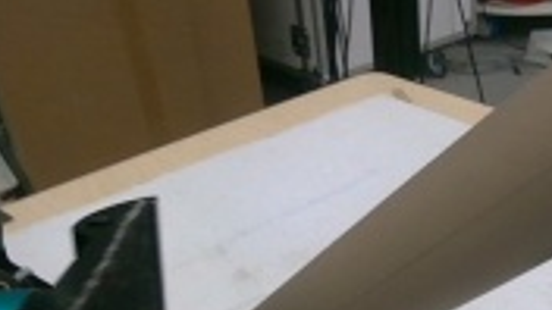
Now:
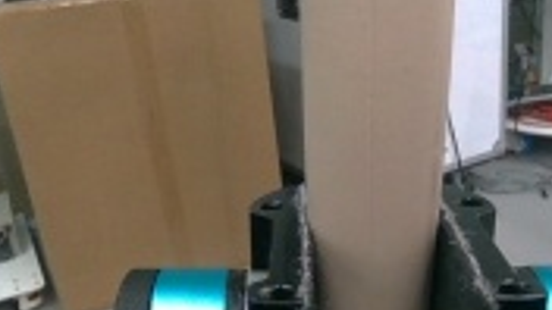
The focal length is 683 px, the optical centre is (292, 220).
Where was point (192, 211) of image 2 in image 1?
[169, 97]
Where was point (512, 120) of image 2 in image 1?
[480, 2]
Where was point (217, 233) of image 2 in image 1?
[196, 120]
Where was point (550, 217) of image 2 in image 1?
[526, 91]
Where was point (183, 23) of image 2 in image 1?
out of view
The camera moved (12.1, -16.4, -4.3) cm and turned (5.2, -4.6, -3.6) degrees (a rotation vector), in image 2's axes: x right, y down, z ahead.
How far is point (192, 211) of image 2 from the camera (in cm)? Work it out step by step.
Match in image 1: (169, 97)
Lens distortion: small
With the camera's turn undone = (169, 97) rotated by (-5.2, 4.6, 3.6) degrees = (232, 156)
Shift in y = 156 − 211 = -55 px
Pixels from centre = 156 − 220 = -64 px
Depth = (focal length × move down − pixels from centre × move ahead) ÷ shift = (683 × (-16.4) − (-64) × (-4.3)) ÷ (-55) = (-11201.2 − 275.2) ÷ (-55) = -11476.4 ÷ (-55) = 208.7 cm
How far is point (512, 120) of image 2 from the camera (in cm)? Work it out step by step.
Match in image 1: (480, 2)
Lens distortion: small
With the camera's turn undone = (480, 2) rotated by (-5.2, 4.6, 3.6) degrees = (547, 78)
Shift in y = 78 − 120 = -42 px
Pixels from centre = 78 − 220 = -142 px
Depth = (focal length × move down − pixels from centre × move ahead) ÷ shift = (683 × (-16.4) − (-142) × (-4.3)) ÷ (-42) = (-11201.2 − 610.6) ÷ (-42) = -11811.8 ÷ (-42) = 281.2 cm
